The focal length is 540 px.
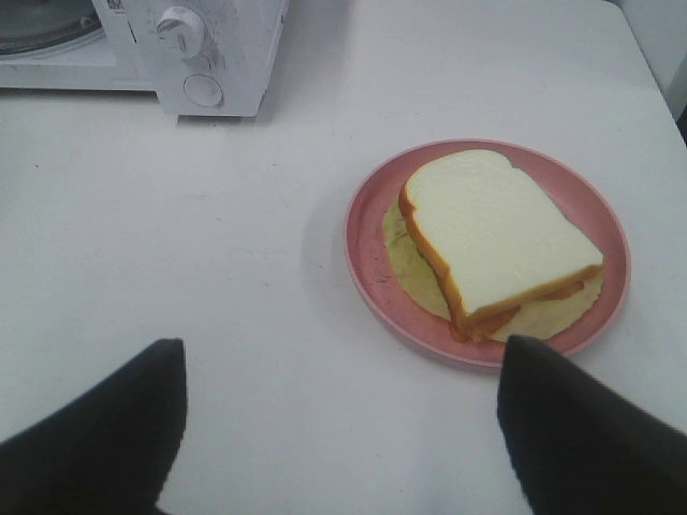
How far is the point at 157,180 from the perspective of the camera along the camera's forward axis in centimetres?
49.3

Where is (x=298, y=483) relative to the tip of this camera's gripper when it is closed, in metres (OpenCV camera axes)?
(-0.027, 0.119, 0.209)

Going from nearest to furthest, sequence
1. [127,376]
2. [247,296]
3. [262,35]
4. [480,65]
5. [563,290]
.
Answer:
[127,376] < [563,290] < [247,296] < [262,35] < [480,65]

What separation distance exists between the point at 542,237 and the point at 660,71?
1.035 ft

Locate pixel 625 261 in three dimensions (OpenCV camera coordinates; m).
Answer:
(0.202, 0.018, 0.387)

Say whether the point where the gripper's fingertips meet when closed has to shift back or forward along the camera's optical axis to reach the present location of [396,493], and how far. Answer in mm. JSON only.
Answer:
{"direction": "forward", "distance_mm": 204}

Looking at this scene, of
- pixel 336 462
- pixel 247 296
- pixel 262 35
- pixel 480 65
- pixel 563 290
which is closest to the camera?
pixel 336 462

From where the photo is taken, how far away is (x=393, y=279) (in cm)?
41.0

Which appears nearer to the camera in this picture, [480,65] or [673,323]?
[673,323]

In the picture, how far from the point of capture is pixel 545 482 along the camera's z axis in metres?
0.100

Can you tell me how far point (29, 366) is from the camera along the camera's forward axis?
382mm

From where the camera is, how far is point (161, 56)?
0.469 metres

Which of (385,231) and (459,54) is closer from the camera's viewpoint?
(385,231)

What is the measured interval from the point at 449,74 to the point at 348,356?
345 mm

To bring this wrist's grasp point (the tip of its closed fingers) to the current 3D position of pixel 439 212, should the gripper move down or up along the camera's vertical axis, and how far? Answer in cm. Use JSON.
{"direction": "up", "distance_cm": 4.9}

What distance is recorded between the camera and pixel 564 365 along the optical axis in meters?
0.102

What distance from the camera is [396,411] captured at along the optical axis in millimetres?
355

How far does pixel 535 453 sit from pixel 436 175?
0.325 meters

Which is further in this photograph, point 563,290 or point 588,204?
point 588,204

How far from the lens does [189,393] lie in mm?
366

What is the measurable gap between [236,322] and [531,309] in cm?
21.1

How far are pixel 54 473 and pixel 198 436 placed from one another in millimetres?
303

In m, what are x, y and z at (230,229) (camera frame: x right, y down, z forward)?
(-0.096, -0.006, 0.455)

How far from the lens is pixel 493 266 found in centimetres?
36.4

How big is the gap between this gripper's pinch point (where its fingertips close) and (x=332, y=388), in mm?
255

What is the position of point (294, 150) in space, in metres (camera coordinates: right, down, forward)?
(-0.047, -0.082, 0.512)

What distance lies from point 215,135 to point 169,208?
0.319 feet
